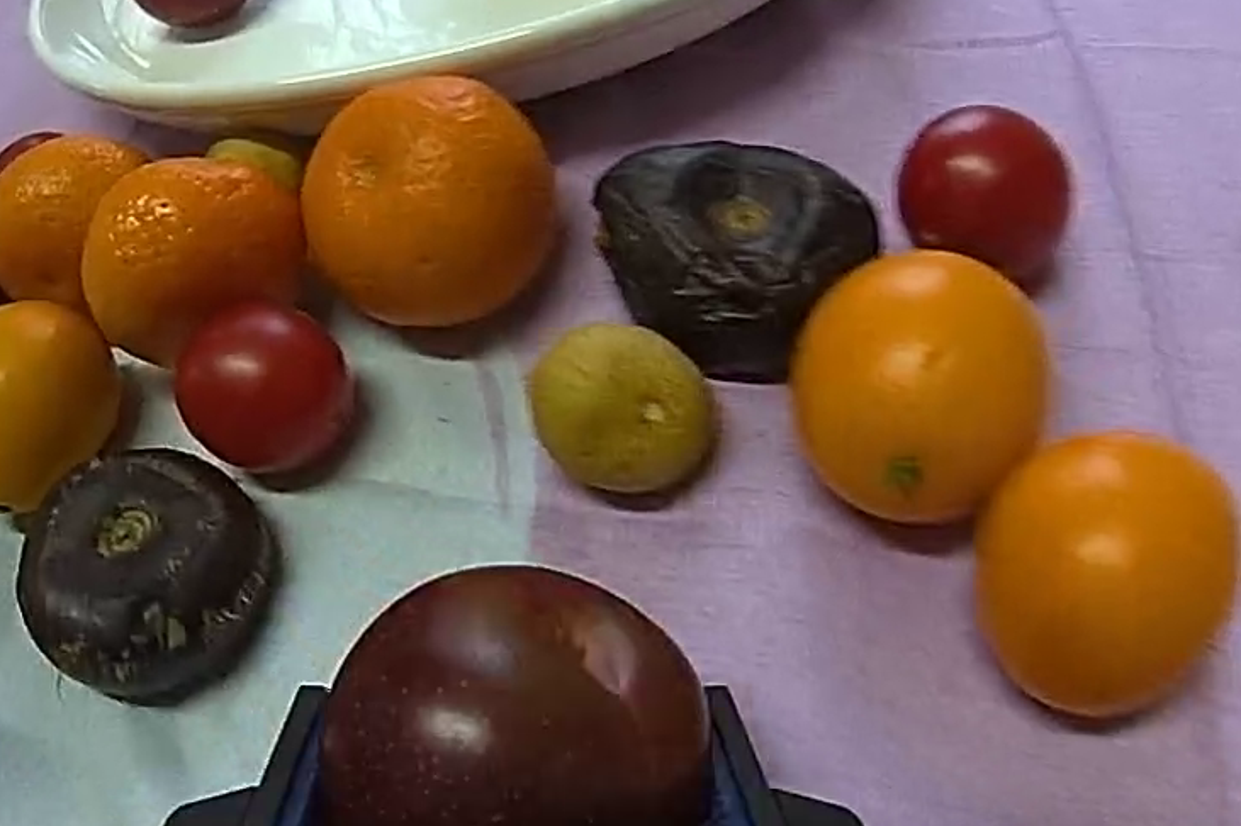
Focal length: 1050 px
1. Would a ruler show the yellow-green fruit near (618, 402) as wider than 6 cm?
No.
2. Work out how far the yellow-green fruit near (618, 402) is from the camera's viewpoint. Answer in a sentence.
The yellow-green fruit near (618, 402) sits 15.0 cm from the camera.
